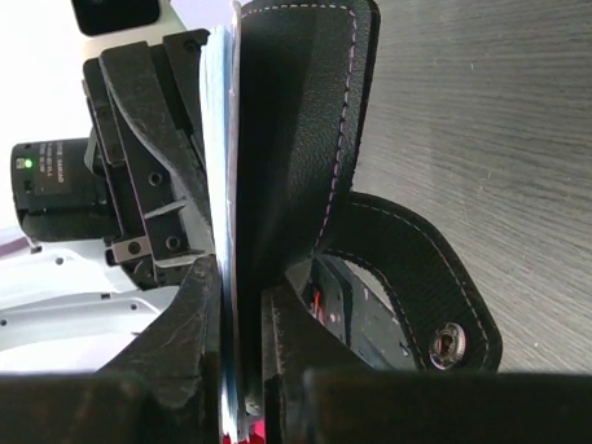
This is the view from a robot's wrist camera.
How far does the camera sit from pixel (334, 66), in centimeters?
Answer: 11.7 centimeters, roughly.
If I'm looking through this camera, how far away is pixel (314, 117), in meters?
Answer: Looks like 0.118 meters.
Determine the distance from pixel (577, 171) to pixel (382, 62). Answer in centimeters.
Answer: About 17.3 centimeters apart.
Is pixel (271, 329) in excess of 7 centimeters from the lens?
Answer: yep
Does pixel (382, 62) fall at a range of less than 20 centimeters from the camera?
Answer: nope
